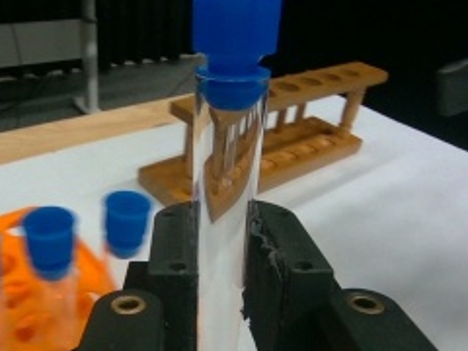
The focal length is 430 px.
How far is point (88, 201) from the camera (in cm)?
33.5
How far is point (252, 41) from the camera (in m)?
0.061
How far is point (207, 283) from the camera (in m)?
0.087
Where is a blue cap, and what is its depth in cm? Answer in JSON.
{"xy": [125, 201], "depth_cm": 14.0}
